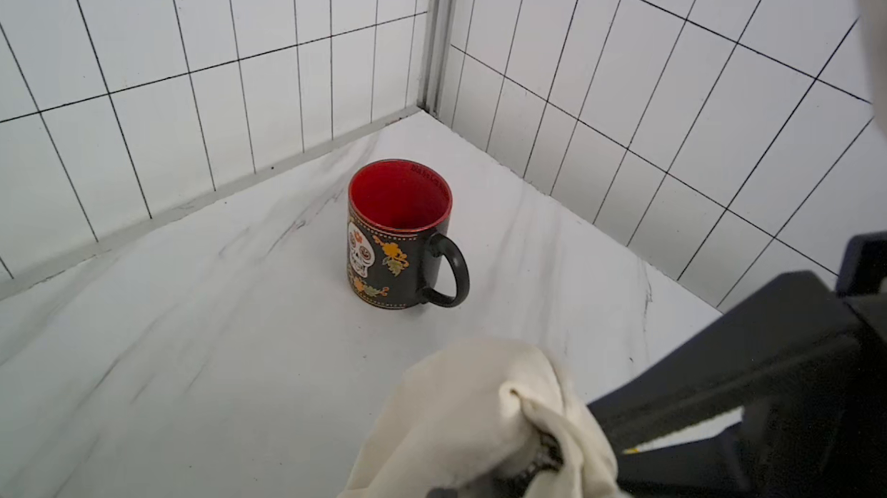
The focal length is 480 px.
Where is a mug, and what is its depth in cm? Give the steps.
Position in the image: (398, 239)
Edge pixels: (347, 236), (445, 232)
Span in the image = √((445 - 347)² + (236 - 232)²) = 98 px
Actual span ≈ 9.1 cm
Depth = focal length · actual span / span in the image = 480 · 9.1 / 98 = 44.6 cm
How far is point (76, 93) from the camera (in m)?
0.429
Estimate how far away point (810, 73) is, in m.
0.476
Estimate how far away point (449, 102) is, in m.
0.807
